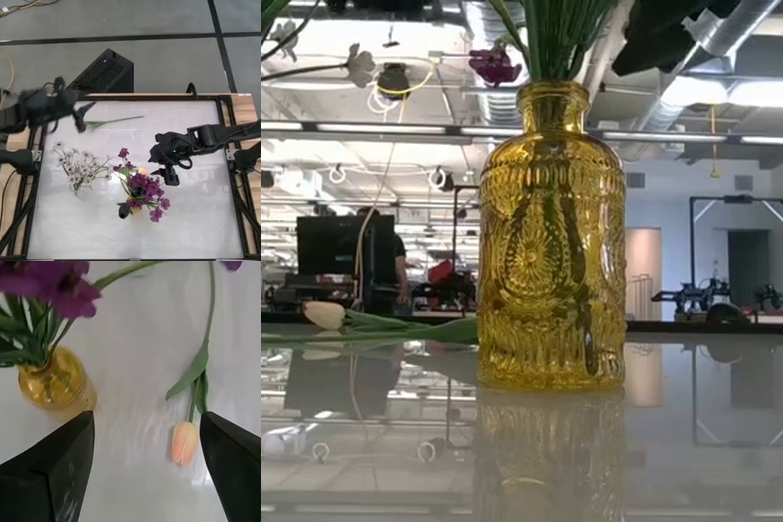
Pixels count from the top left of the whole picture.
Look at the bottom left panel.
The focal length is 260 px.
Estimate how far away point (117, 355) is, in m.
0.347
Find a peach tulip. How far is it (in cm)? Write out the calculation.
Location: (185, 441)
Opposite edges: (179, 464), (189, 422)
Size in pixels = sqrt((189 - 179)**2 + (464 - 422)**2) = 43 px
Physical size ~ 4.6 cm
Depth = focal length * physical size / size in pixels = 260 * 4.6 / 43 = 27.8 cm
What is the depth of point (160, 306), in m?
0.368
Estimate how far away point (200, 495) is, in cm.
28.2
